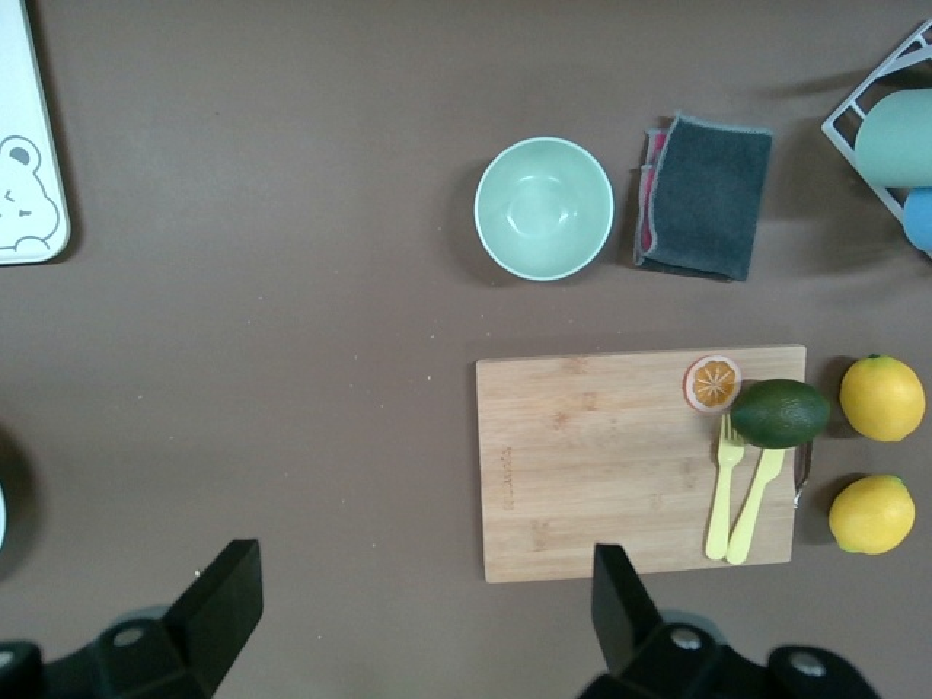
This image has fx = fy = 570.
Query: Of left or right, which half of the picture contains the orange slice at (714, 377)?
Result: right
Query: Suppose the photo fades out column by column, beginning on the left. Is the orange slice at (714, 377) gone before the middle of the picture?
Result: no
